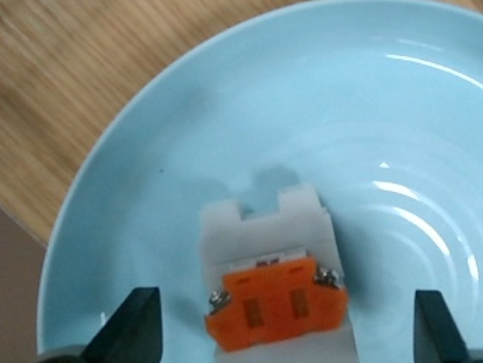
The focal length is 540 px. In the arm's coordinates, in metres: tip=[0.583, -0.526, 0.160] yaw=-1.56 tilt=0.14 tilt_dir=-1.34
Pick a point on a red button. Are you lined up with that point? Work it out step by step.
Red button: at (279, 314)
Spot straight below the gripper: (286, 329)
Gap right in the image ≈ -0.003 m
Gap up in the image ≈ 0.017 m
Image right, in the arm's axes = (cos(yaw), sin(yaw)) = (cos(-1.56), sin(-1.56)) = (0.011, -1.000)
Image up, in the arm's axes = (-sin(yaw), cos(yaw)) = (1.000, 0.011)
Move = gap right * image right + gap up * image up = -0.003 * (0.011, -1.000) + 0.017 * (1.000, 0.011) = (0.017, 0.003) m
New position = tip + move = (0.583, -0.526) + (0.017, 0.003) = (0.600, -0.523) m
Distance to move = sqrt(0.017^2 + 0.003^2) = 0.017 m
Lined up (within 0.02 m)? 0.017 < 0.02, so yes
